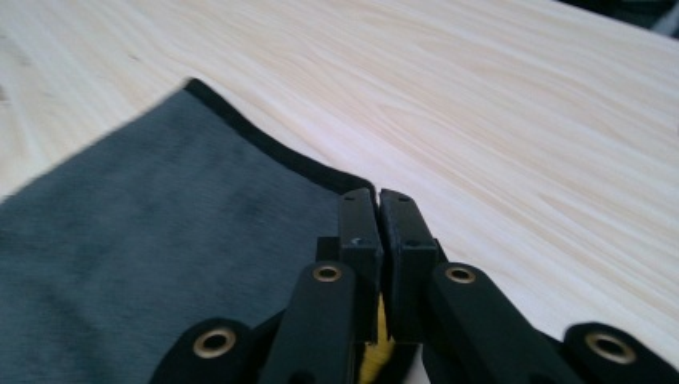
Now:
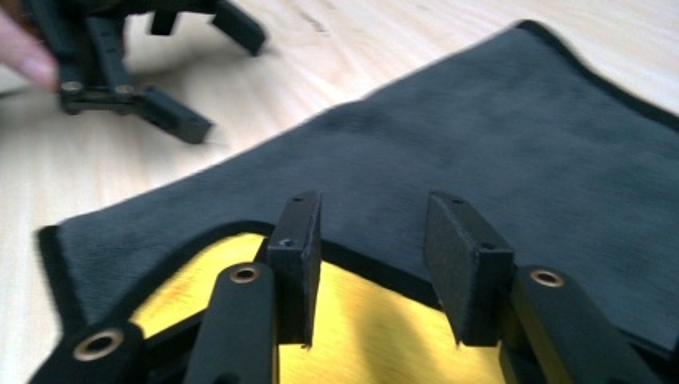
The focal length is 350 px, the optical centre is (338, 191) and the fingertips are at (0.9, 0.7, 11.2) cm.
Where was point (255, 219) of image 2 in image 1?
out of view
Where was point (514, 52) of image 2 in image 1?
[178, 117]
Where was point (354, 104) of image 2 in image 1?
out of view
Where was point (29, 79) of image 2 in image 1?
out of view
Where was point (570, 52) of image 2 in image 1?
[235, 109]
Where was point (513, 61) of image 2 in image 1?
[176, 128]
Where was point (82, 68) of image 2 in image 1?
out of view
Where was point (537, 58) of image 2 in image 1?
[199, 121]
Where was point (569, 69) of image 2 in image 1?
[229, 130]
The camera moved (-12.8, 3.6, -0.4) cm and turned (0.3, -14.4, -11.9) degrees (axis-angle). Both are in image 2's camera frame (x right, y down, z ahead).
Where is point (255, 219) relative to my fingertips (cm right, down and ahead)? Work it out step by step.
In image 1: out of view, so can't triangulate
Estimated depth ~ 17.0 cm
Right of the camera = (x - centre x) * depth / focal length = (255 - 338) * 17.0 / 350 = -4.0 cm
Down from the camera = (y - centre y) * depth / focal length = (219 - 191) * 17.0 / 350 = 1.4 cm
Offset = (right, down, depth) - fingertips = (-4.0, 1.4, 17.0) - (0.9, 0.7, 11.2) = (-4.9, 0.7, 5.8) cm
Would the fingertips close on that exact spot? no
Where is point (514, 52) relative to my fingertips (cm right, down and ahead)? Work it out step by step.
In image 1: (178, 117)
Lens distortion: small
With the camera's turn undone = (178, 117) rotated by (-0.3, 14.4, 11.9) degrees = (291, 104)
Parallax in x = 291 - 514 = -223 px
Pixels from centre = 291 - 338 = -47 px
Depth = (focal length * move right - pixels from centre * move ahead) / parallax = (350 * (-12.8) - (-47) * (-0.4)) / (-223) = (-4480 - 18.8) / (-223) = -4498.8 / (-223) = 20.2 cm
Right of the camera ~ 10.3 cm
Down from the camera ~ -8.2 cm
Offset = (right, down, depth) - fingertips = (10.3, -8.2, 20.2) - (0.9, 0.7, 11.2) = (9.4, -8.9, 9.0) cm
Would the fingertips close on that exact spot? no
